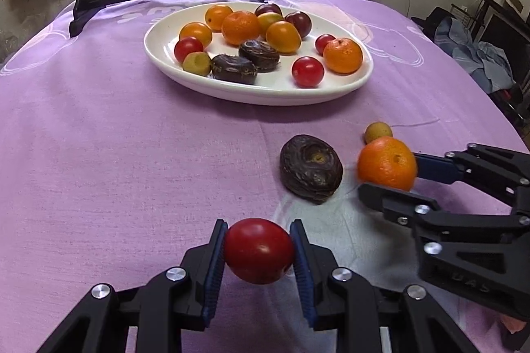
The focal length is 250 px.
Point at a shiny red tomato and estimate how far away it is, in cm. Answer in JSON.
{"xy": [187, 45], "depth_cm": 21.4}
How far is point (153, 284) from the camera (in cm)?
7.0
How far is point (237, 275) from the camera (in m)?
0.107
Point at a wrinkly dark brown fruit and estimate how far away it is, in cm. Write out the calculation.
Position in the image: (310, 165)
Endpoints: (280, 154), (340, 182)
Size in pixels = sqrt((340 - 280)**2 + (182 - 154)**2) = 66 px
Real size ~ 4.3 cm
Depth = focal length * real size / size in pixels = 250 * 4.3 / 66 = 16.3 cm
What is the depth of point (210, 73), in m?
0.211
